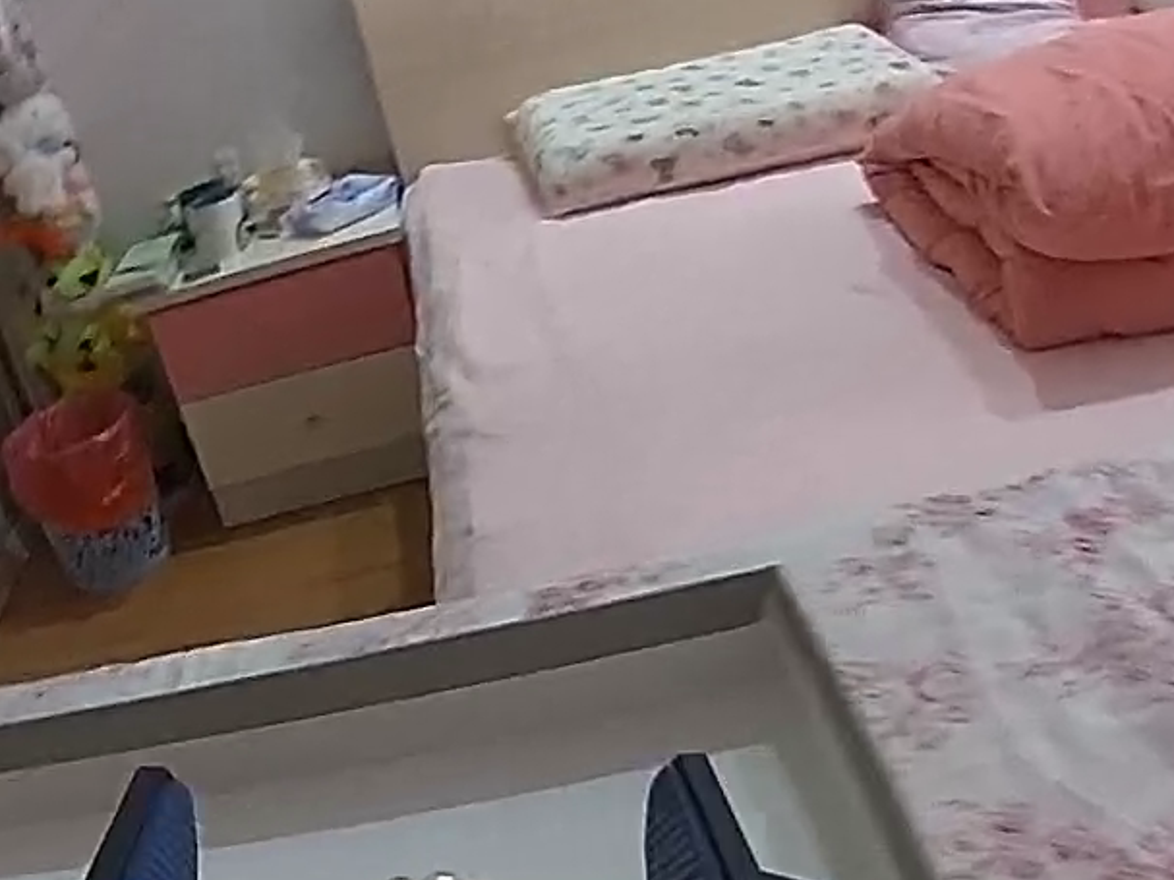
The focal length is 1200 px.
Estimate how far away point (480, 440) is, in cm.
117.2
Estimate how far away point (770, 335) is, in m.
1.211
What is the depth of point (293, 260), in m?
1.890
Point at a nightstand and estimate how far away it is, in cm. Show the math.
Position in the image: (291, 347)
Edge pixels: (264, 240), (333, 500)
Span in pixels = sqrt((333 - 264)^2 + (500 - 240)^2) = 269 px
Physical span: about 46.4 cm
Depth = focal length * physical span / span in pixels = 1200 * 46.4 / 269 = 207.0 cm
